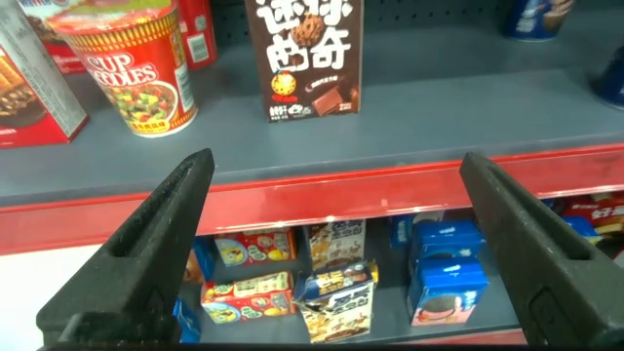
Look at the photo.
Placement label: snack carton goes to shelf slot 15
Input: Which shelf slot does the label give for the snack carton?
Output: The label says the snack carton goes to shelf slot 15.
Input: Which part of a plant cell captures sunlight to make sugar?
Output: The chloroplast
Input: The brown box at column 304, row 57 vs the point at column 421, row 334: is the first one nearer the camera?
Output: yes
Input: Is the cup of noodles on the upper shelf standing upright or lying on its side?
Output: Standing upright
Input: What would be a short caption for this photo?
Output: Gripper facing stocked grocery shelves
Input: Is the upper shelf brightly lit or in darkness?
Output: Brightly lit
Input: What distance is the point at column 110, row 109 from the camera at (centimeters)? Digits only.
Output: 32.1
